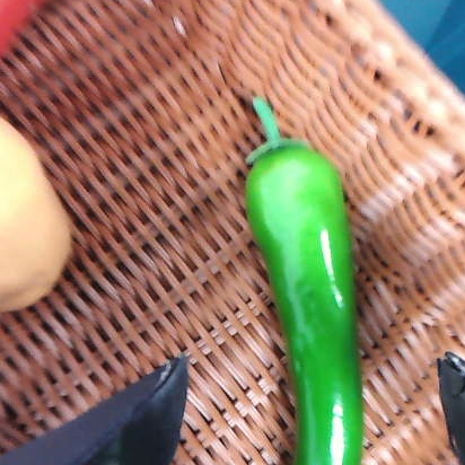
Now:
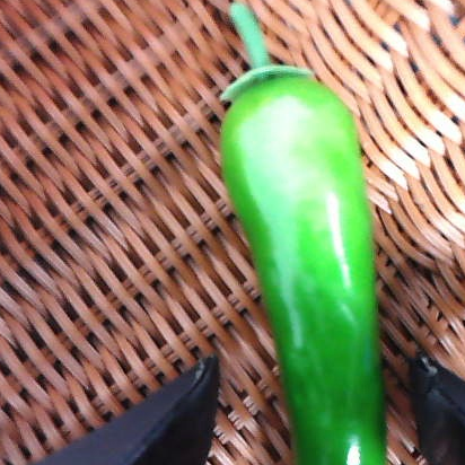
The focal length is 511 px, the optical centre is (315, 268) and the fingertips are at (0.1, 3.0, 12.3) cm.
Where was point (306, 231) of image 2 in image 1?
[304, 252]
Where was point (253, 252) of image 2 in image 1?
[267, 267]
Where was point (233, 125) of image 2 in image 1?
[254, 179]
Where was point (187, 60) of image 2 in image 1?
[220, 132]
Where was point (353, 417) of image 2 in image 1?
[338, 380]
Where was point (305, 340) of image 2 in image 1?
[304, 327]
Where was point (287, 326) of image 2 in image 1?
[291, 318]
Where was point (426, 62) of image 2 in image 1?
[388, 142]
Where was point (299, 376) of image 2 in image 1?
[300, 353]
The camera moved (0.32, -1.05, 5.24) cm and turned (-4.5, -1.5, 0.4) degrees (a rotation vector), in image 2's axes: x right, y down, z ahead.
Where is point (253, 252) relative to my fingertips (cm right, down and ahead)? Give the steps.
Same point in image 1: (267, 267)
Lens distortion: small
With the camera's turn undone = (267, 267) rotated by (4.5, 1.5, -0.4) degrees = (280, 227)
Shift in x = 280 − 253 = 27 px
Pixels from centre = 280 − 315 = -35 px
Depth = (focal length × move right − pixels from centre × move ahead) ÷ shift = (511 × 0.32 − (-35) × 5.24) ÷ 27 = (163.52 − (-183.4)) ÷ 27 = 346.92 ÷ 27 = 12.8 cm
Right of the camera = (x − centre x) × depth ÷ focal length = (253 − 315) × 12.8 ÷ 511 = -1.6 cm
Down from the camera = (y − centre y) × depth ÷ focal length = (252 − 268) × 12.8 ÷ 511 = -0.4 cm
From the fingertips = (right, down, depth) − fingertips = (-1.6, -0.4, 12.8) − (0.1, 3.0, 12.3) = (-1.7, -3.4, 0.5) cm
Between the fingers? no
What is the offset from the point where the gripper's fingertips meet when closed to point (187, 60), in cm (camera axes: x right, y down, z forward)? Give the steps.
Same point in image 1: (220, 132)
Lens distortion: small
With the camera's turn undone = (220, 132) rotated by (4.5, 1.5, -0.4) degrees = (231, 89)
Shift in x = 231 − 187 = 44 px
Pixels from centre = 231 − 315 = -84 px
Depth = (focal length × move right − pixels from centre × move ahead) ÷ shift = (511 × 0.32 − (-84) × 5.24) ÷ 44 = (163.52 − (-440.16)) ÷ 44 = 603.68 ÷ 44 = 13.7 cm
Right of the camera = (x − centre x) × depth ÷ focal length = (187 − 315) × 13.7 ÷ 511 = -3.4 cm
Down from the camera = (y − centre y) × depth ÷ focal length = (60 − 268) × 13.7 ÷ 511 = -5.6 cm
From the fingertips = (right, down, depth) − fingertips = (-3.4, -5.6, 13.7) − (0.1, 3.0, 12.3) = (-3.5, -8.6, 1.4) cm
Between the fingers? no
